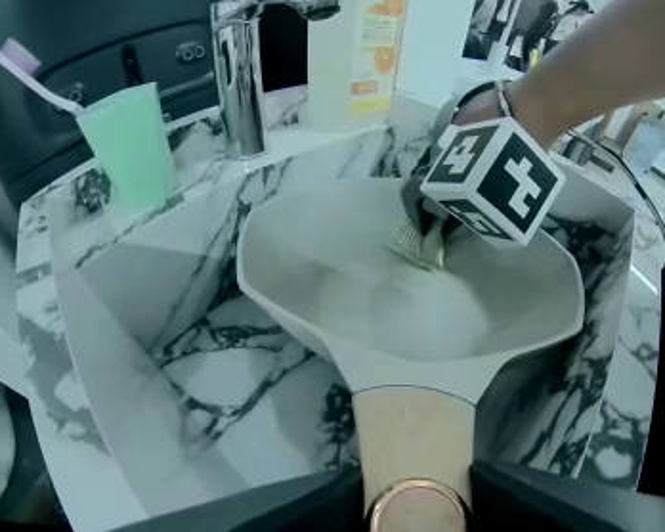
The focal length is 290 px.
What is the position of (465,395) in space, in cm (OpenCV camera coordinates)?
(5.8, 5.7, 11.1)

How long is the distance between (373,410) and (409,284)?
0.807ft

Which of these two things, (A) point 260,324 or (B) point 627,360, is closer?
(B) point 627,360

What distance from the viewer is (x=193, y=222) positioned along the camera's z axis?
0.278 metres

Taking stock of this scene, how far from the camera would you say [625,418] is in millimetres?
70

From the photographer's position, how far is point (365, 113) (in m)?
0.359

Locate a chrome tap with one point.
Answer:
(239, 46)

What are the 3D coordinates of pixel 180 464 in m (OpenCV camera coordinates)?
(-0.146, 0.165, 0.218)

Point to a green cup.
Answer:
(121,140)

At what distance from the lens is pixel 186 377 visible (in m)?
0.282

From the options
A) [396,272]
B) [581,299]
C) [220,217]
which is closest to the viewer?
[581,299]

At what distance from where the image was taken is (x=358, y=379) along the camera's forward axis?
0.123m

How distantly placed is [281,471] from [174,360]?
0.552ft

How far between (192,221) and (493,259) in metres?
0.325

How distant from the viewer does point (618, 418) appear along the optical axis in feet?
0.232

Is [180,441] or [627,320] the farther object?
[180,441]

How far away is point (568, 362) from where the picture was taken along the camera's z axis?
0.143m

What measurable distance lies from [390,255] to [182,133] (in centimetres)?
27.5

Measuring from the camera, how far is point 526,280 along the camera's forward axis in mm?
270
